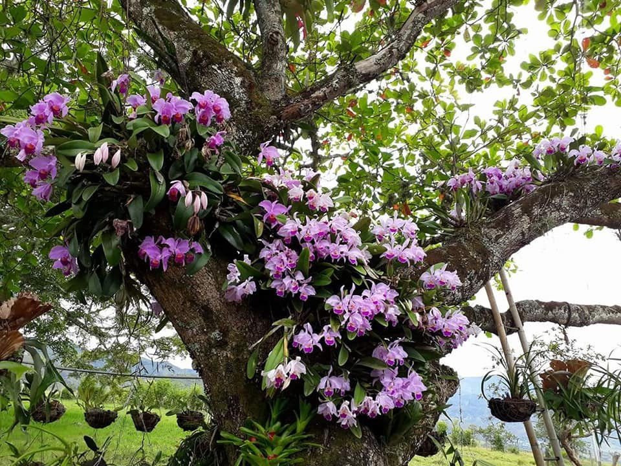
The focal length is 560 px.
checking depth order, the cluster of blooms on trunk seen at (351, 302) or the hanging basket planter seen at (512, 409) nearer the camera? the cluster of blooms on trunk
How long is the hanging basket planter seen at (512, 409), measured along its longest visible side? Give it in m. 0.28 m
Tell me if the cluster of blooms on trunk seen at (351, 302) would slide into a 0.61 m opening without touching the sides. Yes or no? no
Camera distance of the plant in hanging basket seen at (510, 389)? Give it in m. 3.53 m
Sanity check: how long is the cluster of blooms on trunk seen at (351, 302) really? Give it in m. 1.45 m
